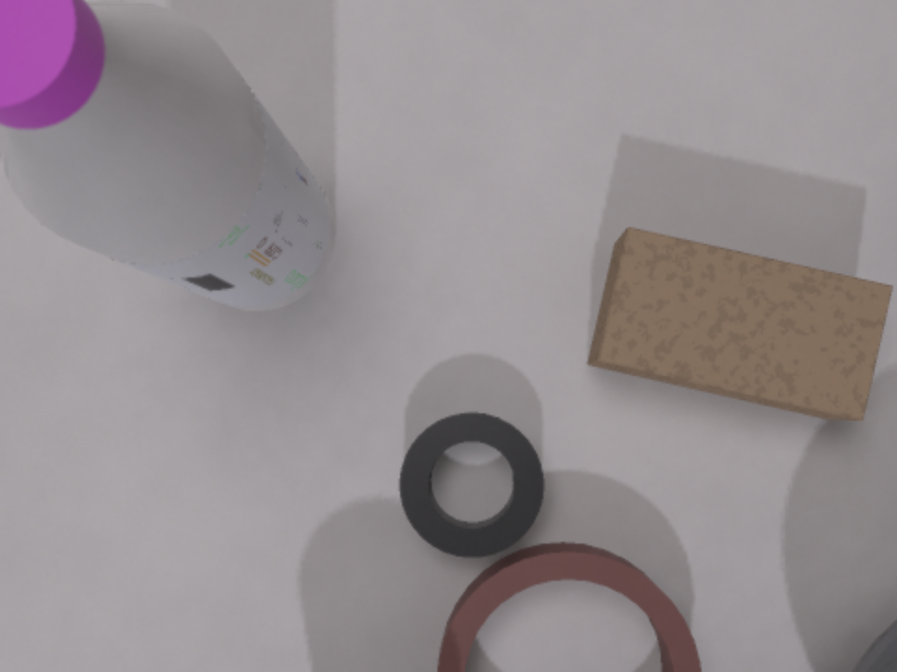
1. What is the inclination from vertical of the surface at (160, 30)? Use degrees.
25°
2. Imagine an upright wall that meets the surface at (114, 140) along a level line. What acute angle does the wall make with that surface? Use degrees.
25°
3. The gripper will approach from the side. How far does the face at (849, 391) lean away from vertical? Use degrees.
90°
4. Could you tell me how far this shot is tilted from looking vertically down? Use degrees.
5°
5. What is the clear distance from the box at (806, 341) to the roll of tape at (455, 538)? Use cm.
3.7 centimeters
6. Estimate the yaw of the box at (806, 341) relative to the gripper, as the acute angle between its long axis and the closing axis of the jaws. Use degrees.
13°
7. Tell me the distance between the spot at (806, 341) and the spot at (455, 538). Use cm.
14.4 centimeters
